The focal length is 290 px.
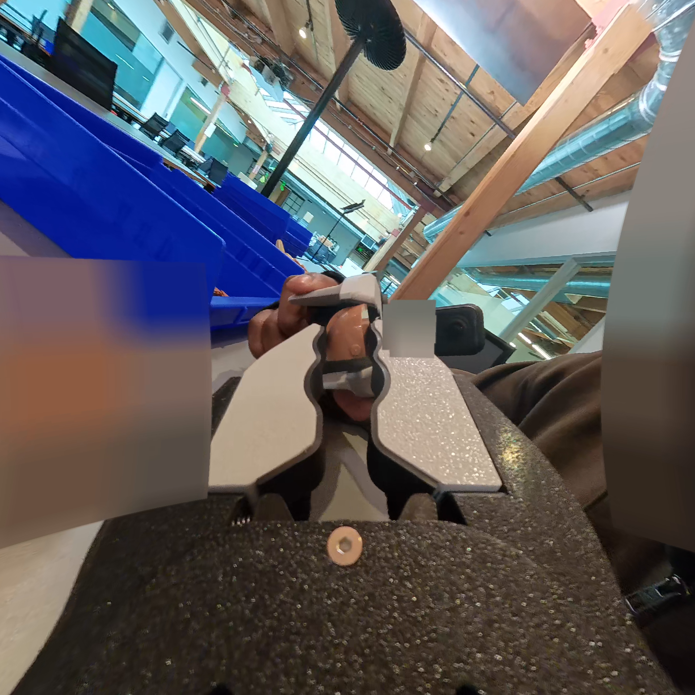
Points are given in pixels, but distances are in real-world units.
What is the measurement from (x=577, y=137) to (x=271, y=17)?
15.632 feet

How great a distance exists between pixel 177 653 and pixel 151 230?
276 millimetres

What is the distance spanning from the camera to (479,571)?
47 millimetres

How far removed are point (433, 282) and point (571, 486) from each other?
5.608ft

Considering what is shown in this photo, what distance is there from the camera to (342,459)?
282 mm

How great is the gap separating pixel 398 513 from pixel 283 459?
0.724ft

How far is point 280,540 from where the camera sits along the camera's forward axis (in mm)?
50

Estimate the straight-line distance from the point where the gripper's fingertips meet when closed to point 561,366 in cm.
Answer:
31.7

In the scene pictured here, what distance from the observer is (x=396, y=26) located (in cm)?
124.9

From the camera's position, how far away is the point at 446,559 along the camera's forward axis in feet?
0.157

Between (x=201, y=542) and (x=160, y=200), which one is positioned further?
(x=160, y=200)

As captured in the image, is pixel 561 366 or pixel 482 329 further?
pixel 561 366

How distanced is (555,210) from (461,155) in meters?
1.718

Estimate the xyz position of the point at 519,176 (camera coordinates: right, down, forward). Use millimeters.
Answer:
(984, -978, 1671)

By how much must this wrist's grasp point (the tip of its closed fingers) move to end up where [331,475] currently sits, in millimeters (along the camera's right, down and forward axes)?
(-13, 119, 105)

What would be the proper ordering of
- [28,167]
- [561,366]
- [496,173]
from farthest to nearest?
[496,173] > [561,366] > [28,167]

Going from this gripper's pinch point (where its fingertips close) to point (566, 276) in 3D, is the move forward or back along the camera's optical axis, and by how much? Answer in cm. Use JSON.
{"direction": "forward", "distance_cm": 271.4}

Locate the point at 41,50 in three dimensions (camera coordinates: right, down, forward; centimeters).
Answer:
(-310.8, -302.4, 296.5)

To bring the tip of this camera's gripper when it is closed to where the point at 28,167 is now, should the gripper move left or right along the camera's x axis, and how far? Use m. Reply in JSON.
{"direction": "left", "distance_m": 0.272}

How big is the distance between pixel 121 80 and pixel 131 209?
747.6cm

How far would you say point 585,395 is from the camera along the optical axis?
0.294m

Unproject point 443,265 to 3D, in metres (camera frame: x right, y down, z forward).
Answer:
(0.594, -0.509, 1.803)

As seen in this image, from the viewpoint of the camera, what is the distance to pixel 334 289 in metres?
0.169

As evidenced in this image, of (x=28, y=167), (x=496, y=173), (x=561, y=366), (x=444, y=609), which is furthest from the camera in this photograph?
(x=496, y=173)

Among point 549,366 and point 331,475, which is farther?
point 549,366

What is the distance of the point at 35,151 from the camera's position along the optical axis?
0.244 meters

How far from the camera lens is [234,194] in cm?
98.2
